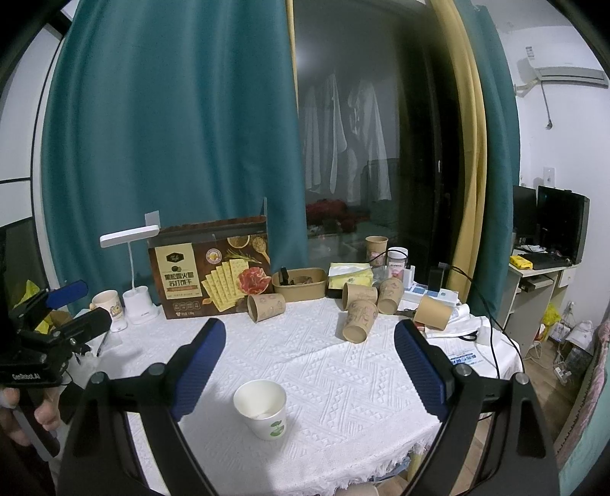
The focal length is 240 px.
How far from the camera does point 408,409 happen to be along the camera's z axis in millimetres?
297

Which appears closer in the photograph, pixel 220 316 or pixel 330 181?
pixel 220 316

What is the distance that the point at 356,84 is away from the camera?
42.42 inches

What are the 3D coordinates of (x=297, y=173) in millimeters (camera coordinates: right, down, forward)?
(-29, -226, 624)

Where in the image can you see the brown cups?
(360,318)

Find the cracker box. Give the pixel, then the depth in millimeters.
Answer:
[211,271], 573 millimeters

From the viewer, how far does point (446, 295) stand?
574 millimetres

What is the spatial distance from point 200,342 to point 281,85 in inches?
25.30

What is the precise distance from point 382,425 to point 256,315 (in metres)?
0.425

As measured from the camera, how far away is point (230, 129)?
0.593 m

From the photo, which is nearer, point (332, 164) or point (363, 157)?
point (332, 164)

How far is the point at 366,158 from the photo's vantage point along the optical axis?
4.305 ft

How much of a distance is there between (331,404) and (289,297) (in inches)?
14.48

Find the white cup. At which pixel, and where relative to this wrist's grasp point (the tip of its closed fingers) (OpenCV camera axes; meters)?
[260, 409], offset (-0.076, 0.208, 0.180)

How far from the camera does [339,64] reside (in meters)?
0.988

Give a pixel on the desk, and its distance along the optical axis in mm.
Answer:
[336,377], 390 mm

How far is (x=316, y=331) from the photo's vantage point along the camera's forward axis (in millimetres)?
535

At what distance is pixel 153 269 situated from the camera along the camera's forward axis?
53.0cm

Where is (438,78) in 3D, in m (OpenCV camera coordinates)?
(0.684, -0.928, 0.815)

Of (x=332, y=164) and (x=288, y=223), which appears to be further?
(x=332, y=164)

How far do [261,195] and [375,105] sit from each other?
105.9 cm
